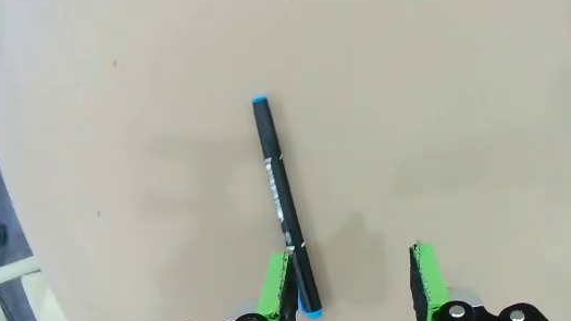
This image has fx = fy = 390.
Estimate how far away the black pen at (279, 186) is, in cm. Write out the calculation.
Real size ≈ 13.5 cm
Edge pixels: (256, 98), (314, 318)
Size in pixels = √((314 - 256)² + (318 - 98)²) = 228 px
Distance from the camera = focal length · real size / size in pixels = 390 · 13.5 / 228 = 23.1 cm
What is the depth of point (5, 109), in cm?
21.5
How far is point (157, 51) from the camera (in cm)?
21.9
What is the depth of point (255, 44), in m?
0.221
